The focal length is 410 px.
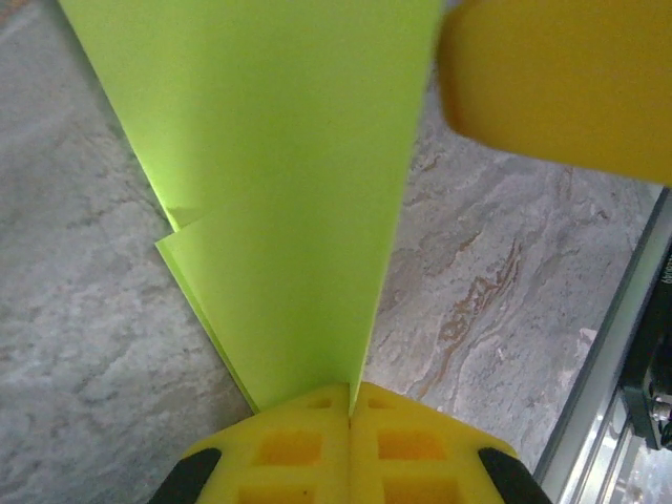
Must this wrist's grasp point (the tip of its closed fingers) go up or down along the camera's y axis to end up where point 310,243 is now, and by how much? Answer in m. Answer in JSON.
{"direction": "up", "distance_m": 0.037}

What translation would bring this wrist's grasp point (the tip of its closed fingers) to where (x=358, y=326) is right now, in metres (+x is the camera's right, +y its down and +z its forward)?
(0.003, -0.018, 0.002)

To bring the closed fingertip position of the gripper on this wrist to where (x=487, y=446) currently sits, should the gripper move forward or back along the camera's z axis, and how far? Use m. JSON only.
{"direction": "back", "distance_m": 0.029}

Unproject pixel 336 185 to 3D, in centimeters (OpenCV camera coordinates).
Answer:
(-0.1, -1.5, 9.0)

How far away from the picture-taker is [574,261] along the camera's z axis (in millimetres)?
177

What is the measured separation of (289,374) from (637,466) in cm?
26.4

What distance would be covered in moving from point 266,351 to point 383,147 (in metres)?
0.052

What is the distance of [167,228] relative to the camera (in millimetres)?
70

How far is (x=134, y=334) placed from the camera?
6.8 cm

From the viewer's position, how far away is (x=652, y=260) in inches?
9.81

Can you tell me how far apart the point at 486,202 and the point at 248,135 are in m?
0.083

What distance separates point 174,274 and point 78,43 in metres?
0.038

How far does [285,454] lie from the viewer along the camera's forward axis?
7.3 centimetres

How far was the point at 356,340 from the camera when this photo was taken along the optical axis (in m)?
0.095

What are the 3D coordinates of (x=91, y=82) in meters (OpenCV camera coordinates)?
(-0.038, -0.026, 0.062)

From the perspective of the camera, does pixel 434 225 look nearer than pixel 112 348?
No

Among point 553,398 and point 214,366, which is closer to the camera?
point 214,366

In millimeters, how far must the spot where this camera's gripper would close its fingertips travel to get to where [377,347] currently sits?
17

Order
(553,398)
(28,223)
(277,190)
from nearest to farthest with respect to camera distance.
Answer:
(28,223)
(277,190)
(553,398)

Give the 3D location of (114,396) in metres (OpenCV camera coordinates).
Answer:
(-0.037, 0.023, 0.066)

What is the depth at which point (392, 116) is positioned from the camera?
96 mm

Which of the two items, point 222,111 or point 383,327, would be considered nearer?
point 222,111

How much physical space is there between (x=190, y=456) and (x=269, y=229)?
0.042 m

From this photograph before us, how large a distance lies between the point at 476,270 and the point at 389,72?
0.067m

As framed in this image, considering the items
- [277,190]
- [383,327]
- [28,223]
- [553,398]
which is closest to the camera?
[28,223]

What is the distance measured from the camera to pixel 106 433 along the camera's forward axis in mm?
66

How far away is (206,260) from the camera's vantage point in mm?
74
